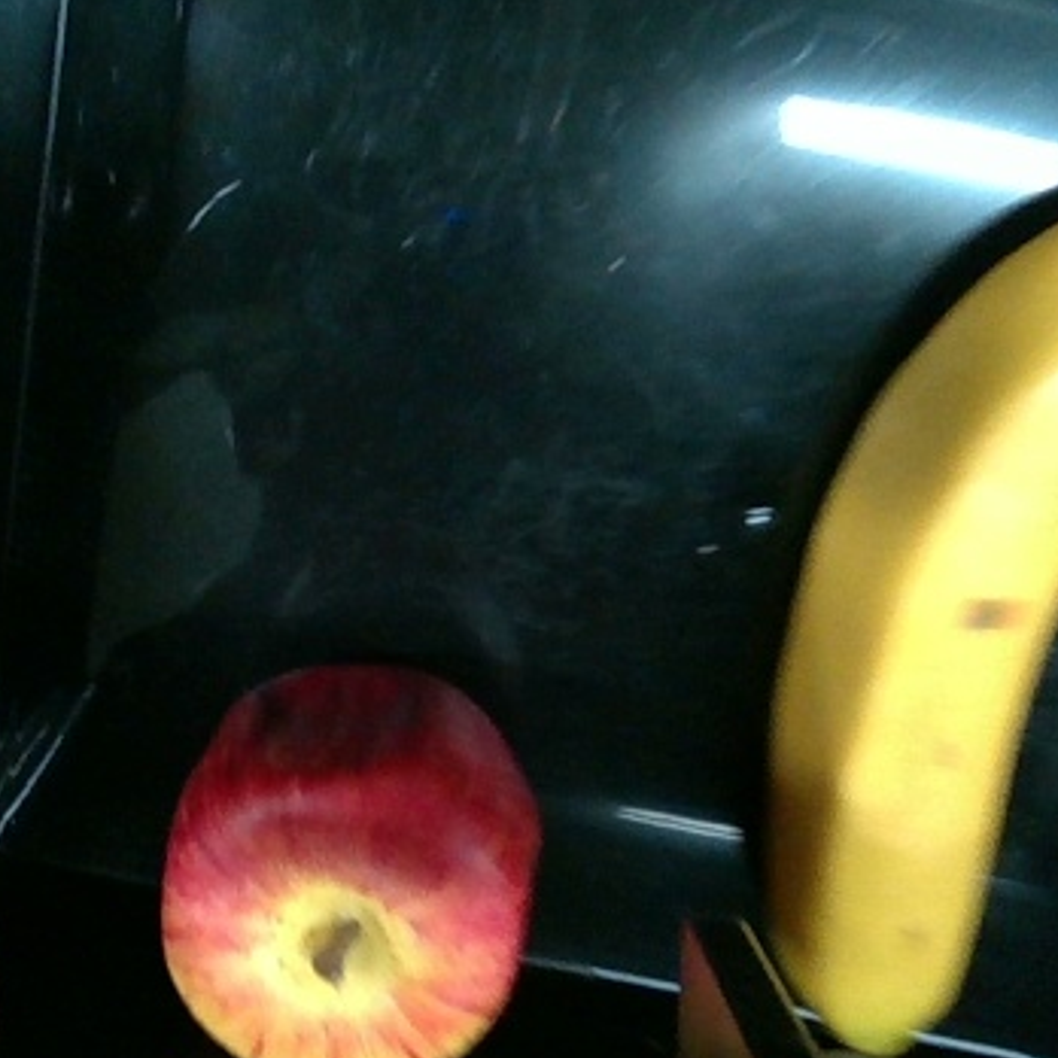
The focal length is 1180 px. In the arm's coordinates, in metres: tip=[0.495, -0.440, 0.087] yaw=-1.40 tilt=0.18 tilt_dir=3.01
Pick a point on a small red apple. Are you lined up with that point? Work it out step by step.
Small red apple: at (348, 880)
Going straight down, the gripper lands at: (352, 875)
Offset right in the image ≈ -0.001 m
Offset up in the image ≈ -0.001 m
Image right, in the arm's axes = (cos(yaw), sin(yaw)) = (cos(-1.40), sin(-1.40)) = (0.170, -0.985)
Image up, in the arm's axes = (-sin(yaw), cos(yaw)) = (0.985, 0.170)
Move = offset right × image right + offset up × image up = -0.001 × (0.170, -0.985) + (-0.001) × (0.985, 0.170) = (-0.001, 0.001) m
New position = tip + move = (0.495, -0.440) + (-0.001, 0.001) = (0.494, -0.439) m
Length of the move = √((-0.001)² + 0.001²) = 0.001 m
Lined up (within 0.02 m)? 0.001 < 0.02, so yes
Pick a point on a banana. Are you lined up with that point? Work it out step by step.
Banana: at (947, 643)
Going straight down, the gripper lands at: (352, 875)
Offset right in the image ≈ 0.100 m
Offset up in the image ≈ 0.031 m
Image right, in the arm's axes = (cos(yaw), sin(yaw)) = (cos(-1.40), sin(-1.40)) = (0.170, -0.985)
Image up, in the arm's axes = (-sin(yaw), cos(yaw)) = (0.985, 0.170)
Move = offset right × image right + offset up × image up = 0.100 × (0.170, -0.985) + 0.031 × (0.985, 0.170) = (0.048, -0.093) m
New position = tip + move = (0.495, -0.440) + (0.048, -0.093) = (0.543, -0.533) m
Length of the move = √(0.048² + (-0.093)²) = 0.105 m
Lined up (within 0.02 m)? 0.105 ≥ 0.02, so no
